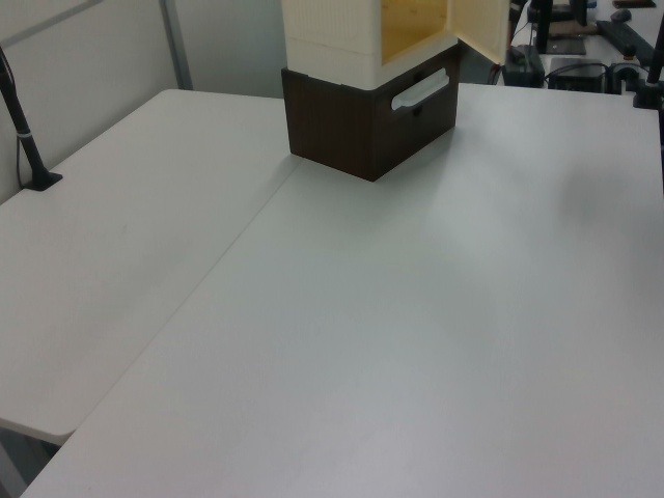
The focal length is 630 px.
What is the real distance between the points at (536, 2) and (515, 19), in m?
0.100
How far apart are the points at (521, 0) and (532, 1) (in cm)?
12.6
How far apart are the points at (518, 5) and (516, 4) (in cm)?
0.5
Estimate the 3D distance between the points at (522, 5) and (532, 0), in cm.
9.7
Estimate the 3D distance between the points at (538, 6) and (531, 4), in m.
0.016
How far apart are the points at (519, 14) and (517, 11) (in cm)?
0.9
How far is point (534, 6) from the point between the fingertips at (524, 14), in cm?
4.4
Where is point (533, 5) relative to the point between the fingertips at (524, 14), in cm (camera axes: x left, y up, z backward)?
-2.6, 2.6, -2.5
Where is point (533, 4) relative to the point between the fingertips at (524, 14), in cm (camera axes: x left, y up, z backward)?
-2.6, 2.7, -2.3
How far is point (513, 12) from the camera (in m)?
1.193
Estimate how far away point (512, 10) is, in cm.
119.2
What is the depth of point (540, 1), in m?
1.250
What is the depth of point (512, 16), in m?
1.199
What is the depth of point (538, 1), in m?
1.251
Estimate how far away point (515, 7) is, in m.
1.187
